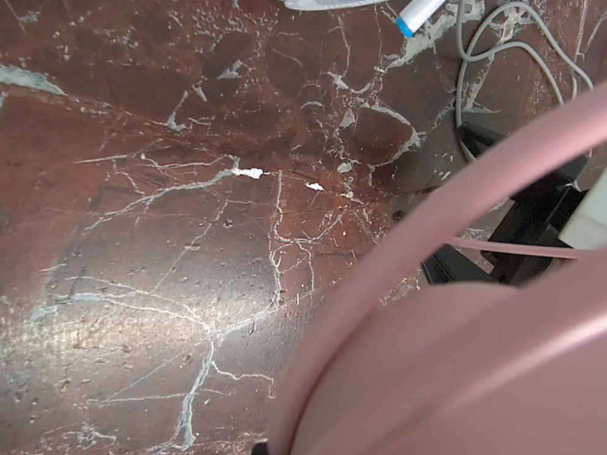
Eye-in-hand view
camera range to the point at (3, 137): 18.0 cm
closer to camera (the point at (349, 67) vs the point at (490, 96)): The point at (349, 67)
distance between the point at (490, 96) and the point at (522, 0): 7.9 cm
